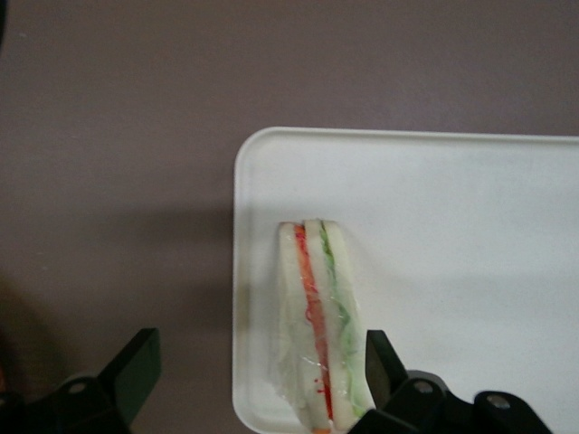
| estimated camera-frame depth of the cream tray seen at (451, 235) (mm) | 285 |
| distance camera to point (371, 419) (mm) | 84 |
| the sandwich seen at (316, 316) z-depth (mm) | 236 |
